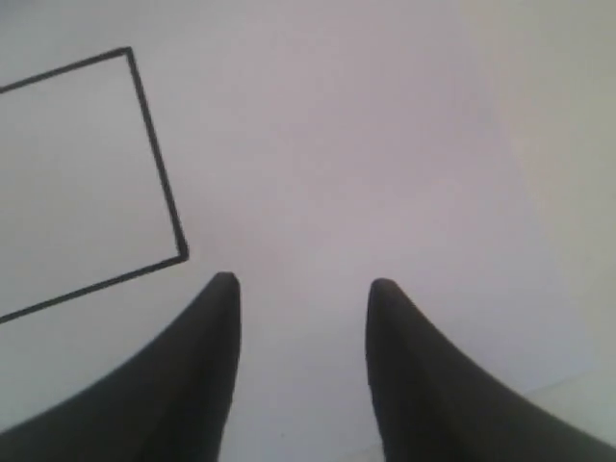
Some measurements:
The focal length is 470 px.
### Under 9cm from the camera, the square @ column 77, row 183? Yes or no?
no

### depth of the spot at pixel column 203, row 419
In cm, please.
8.5

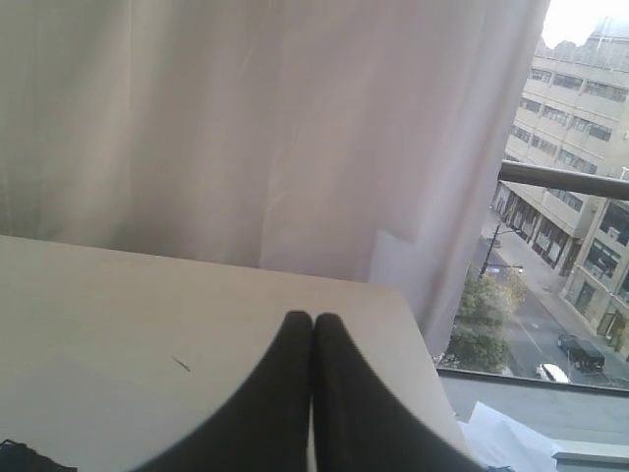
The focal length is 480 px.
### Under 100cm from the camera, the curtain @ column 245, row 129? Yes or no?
yes

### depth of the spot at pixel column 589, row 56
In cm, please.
141.4

